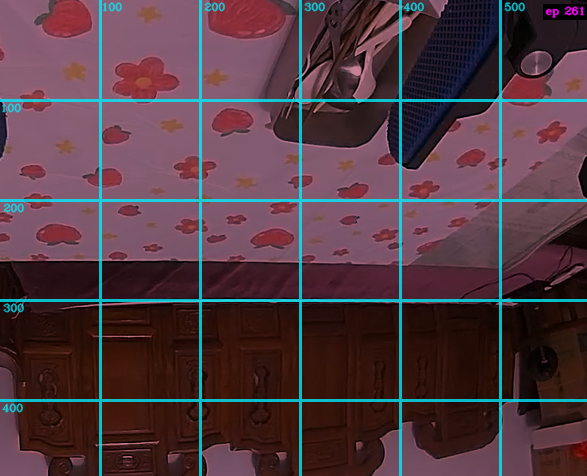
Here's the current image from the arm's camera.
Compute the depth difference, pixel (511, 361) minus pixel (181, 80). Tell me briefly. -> About 158.1 cm further away.
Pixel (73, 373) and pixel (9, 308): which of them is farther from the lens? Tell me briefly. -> The farther one is pixel (73, 373).
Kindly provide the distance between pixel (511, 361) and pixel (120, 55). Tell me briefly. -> The distance is about 218.3 cm.
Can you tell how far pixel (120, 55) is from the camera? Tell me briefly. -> Roughly 42.7 cm.
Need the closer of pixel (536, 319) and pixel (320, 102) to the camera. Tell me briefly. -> It's pixel (320, 102).
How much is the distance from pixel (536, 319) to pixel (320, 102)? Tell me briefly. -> 188.3 cm
